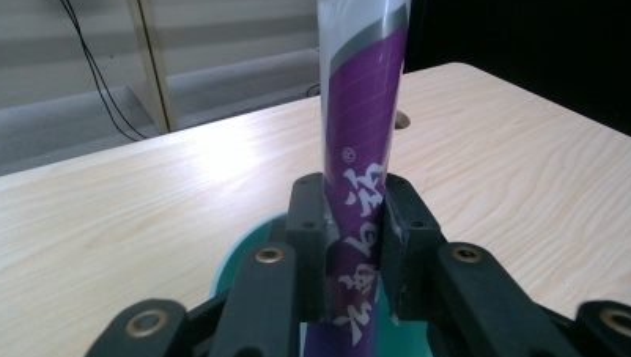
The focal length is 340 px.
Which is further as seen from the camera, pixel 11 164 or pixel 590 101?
pixel 11 164

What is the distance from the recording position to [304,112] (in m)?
0.40

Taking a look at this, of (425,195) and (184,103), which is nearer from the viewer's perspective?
(425,195)

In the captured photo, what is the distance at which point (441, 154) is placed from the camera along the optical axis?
360mm

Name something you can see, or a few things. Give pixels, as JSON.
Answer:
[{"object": "purple-and-white tube", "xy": [357, 156]}]

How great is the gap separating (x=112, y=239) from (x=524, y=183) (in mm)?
367

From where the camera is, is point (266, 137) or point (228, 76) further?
point (228, 76)

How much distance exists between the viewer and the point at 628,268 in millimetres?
265

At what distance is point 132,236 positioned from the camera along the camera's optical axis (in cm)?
25.0

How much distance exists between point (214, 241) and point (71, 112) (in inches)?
59.08

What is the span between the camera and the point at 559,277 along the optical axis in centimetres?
25.2

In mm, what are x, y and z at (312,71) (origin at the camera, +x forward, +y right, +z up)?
(1898, -17, 594)

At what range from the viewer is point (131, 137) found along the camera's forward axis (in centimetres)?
130.8

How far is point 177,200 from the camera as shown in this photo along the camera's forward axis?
0.28m

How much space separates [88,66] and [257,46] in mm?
616

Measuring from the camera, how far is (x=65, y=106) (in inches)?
55.82

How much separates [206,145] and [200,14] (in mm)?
1078

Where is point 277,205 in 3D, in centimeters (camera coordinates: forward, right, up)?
(28.5, -3.1, -2.2)
